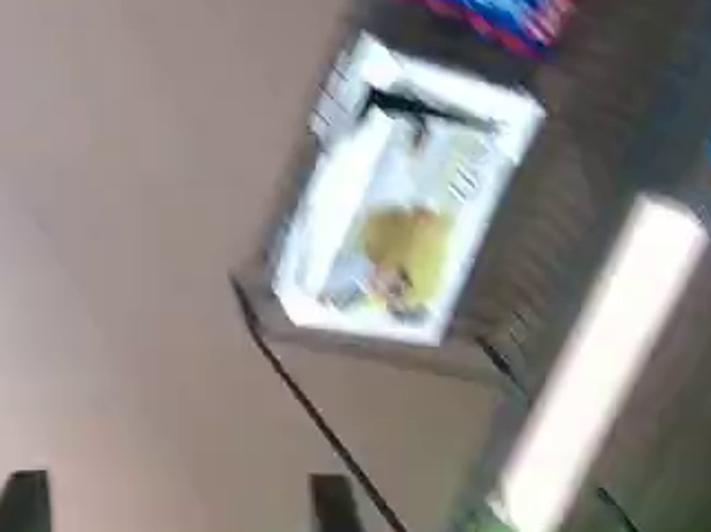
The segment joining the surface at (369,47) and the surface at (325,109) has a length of 4.6 centimetres.
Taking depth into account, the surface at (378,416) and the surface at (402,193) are 20.3 centimetres apart.
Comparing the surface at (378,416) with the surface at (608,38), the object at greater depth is the surface at (378,416).
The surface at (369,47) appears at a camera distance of 44.6 centimetres.
